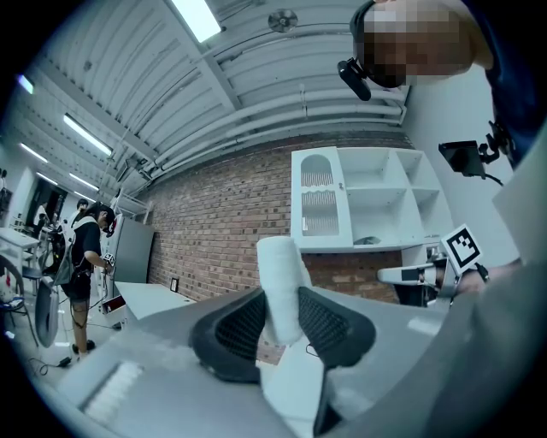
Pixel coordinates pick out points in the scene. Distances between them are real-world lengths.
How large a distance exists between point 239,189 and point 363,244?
114.2 centimetres

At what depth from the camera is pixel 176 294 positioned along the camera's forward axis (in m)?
1.041

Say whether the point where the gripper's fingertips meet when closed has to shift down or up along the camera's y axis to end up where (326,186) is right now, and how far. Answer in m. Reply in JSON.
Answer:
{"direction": "up", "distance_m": 0.249}

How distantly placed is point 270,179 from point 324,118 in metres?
0.826

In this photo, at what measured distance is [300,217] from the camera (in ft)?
2.139

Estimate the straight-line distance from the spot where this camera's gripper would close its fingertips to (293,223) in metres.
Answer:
0.550

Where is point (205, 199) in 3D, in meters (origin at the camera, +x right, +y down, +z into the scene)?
(-0.829, -0.267, 1.359)

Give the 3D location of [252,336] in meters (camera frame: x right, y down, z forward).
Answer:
(-0.020, 0.091, 0.083)

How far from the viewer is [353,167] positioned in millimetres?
838

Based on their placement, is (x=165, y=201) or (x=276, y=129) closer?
(x=276, y=129)

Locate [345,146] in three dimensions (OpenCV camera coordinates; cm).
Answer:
(65.6, -73.8, 105.8)

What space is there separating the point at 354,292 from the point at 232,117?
1830 millimetres

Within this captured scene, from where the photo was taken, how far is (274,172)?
1.185 meters

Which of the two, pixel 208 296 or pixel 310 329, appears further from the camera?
pixel 208 296

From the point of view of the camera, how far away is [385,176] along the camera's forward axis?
76.4 cm

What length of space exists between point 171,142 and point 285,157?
2030mm

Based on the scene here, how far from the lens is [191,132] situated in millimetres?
1492

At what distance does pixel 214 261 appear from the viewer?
108.0 centimetres

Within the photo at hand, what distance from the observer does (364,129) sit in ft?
3.461

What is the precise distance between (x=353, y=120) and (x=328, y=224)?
1.175 m

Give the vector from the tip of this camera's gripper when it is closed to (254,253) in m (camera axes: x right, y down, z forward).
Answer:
(-0.194, 0.190, 0.888)

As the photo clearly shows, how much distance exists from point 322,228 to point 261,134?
124.4 centimetres

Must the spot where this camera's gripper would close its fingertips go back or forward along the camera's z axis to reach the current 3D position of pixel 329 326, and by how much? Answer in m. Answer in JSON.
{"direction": "back", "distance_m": 0.041}

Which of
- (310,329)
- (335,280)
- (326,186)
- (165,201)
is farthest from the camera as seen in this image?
(165,201)

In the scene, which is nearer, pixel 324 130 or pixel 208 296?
pixel 208 296

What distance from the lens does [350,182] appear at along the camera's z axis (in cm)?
87.2

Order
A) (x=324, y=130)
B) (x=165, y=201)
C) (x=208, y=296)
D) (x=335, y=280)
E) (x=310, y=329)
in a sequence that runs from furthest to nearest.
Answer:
(x=165, y=201)
(x=324, y=130)
(x=208, y=296)
(x=335, y=280)
(x=310, y=329)
